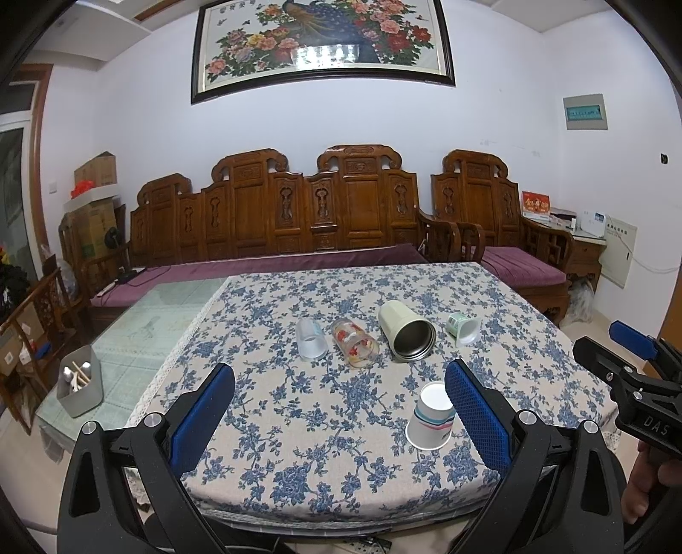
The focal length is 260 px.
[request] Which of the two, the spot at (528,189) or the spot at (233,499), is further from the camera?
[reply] spot at (528,189)
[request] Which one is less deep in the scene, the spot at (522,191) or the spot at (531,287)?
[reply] spot at (531,287)
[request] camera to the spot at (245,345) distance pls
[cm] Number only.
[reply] 56.1
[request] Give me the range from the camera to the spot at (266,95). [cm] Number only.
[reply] 130.6
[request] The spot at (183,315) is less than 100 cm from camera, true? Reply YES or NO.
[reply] YES.
